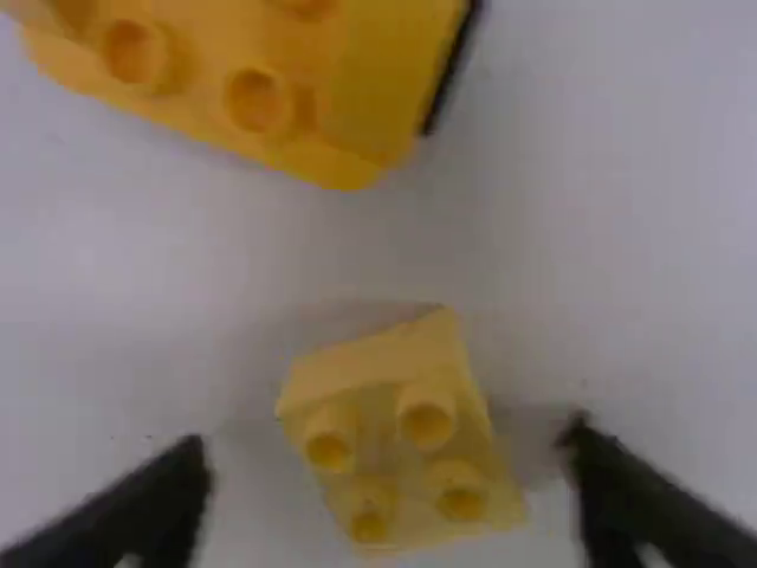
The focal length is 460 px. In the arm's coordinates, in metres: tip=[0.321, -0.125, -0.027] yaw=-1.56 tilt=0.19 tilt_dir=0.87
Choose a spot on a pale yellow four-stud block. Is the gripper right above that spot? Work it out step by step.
Pale yellow four-stud block: at (399, 437)
Going straight down, the gripper lands at: (391, 456)
Offset right in the picture ≈ 0.003 m
Offset up in the picture ≈ 0.017 m
Picture right, in the arm's axes = (cos(yaw), sin(yaw)) = (cos(-1.56), sin(-1.56)) = (0.011, -1.000)
Picture up, in the arm's axes = (-sin(yaw), cos(yaw)) = (1.000, 0.011)
Move = offset right × picture right + offset up × picture up = 0.003 × (0.011, -1.000) + 0.017 × (1.000, 0.011) = (0.017, -0.003) m
New position = tip + move = (0.321, -0.125) + (0.017, -0.003) = (0.338, -0.128) m
Length of the move = √(0.017² + (-0.003)²) = 0.017 m
Lined up (within 0.02 m)? 0.017 < 0.02, so yes
